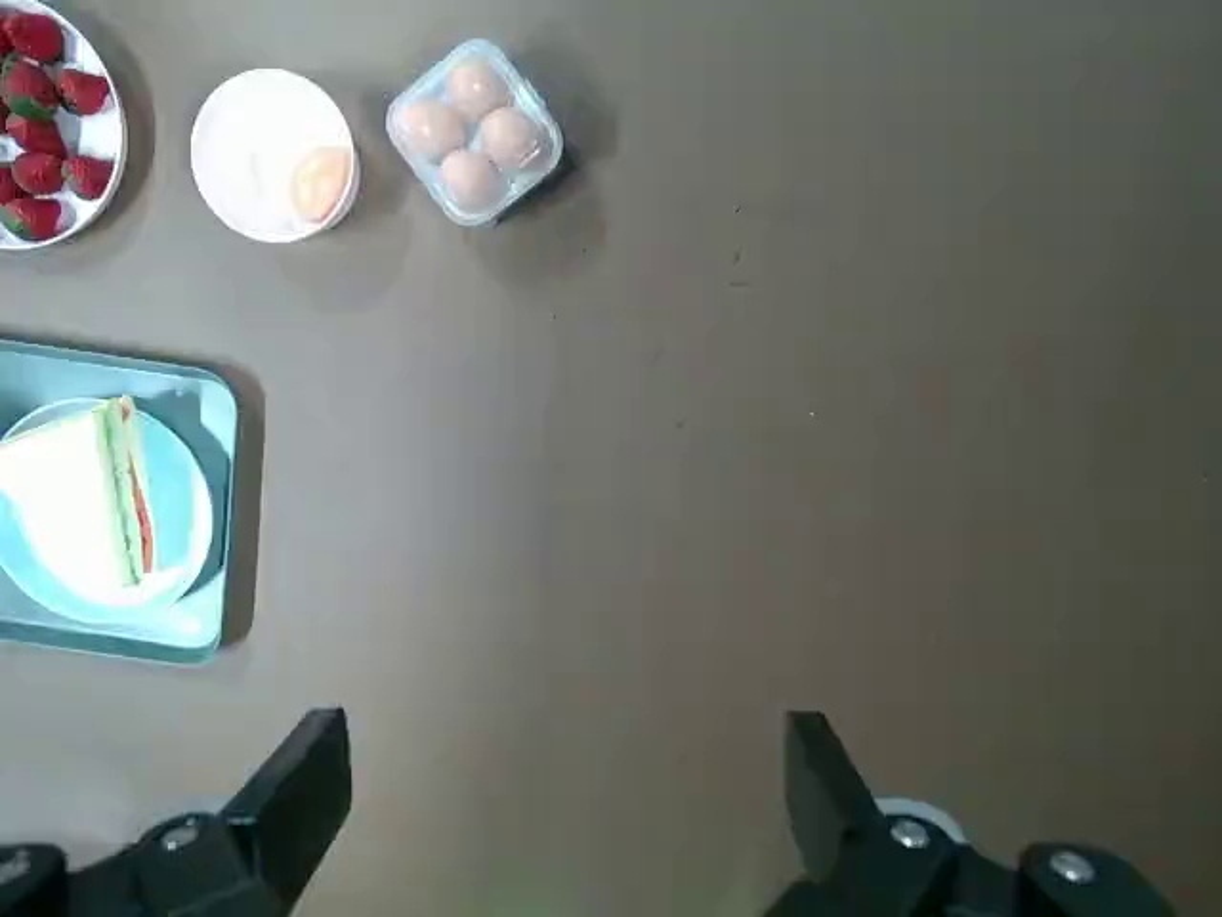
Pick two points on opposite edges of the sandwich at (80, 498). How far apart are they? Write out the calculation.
Real size ≈ 10.5 cm
Opposite edges: (16, 507), (145, 490)
Apparent size = √((145 − 16)² + (507 − 490)²) = 130 px
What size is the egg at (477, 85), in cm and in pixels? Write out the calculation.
Real size ≈ 3.7 cm
Opposite edges: (451, 100), (498, 74)
Apparent size = √((498 − 451)² + (100 − 74)²) = 54 px
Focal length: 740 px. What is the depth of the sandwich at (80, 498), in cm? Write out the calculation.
Depth = focal length × real size / apparent size = 740 × 10.5 / 130 = 59.8 cm
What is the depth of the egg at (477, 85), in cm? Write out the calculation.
Depth = focal length × real size / apparent size = 740 × 3.7 / 54 = 50.7 cm
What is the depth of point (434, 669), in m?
0.628
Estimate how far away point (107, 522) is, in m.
0.566
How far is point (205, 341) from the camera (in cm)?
59.0
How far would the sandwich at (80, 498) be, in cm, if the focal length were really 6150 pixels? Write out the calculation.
Depth = focal length × real size / apparent size = 6150 × 10.5 / 130 = 496.7 cm
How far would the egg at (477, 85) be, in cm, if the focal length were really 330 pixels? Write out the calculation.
Depth = focal length × real size / apparent size = 330 × 3.7 / 54 = 22.6 cm
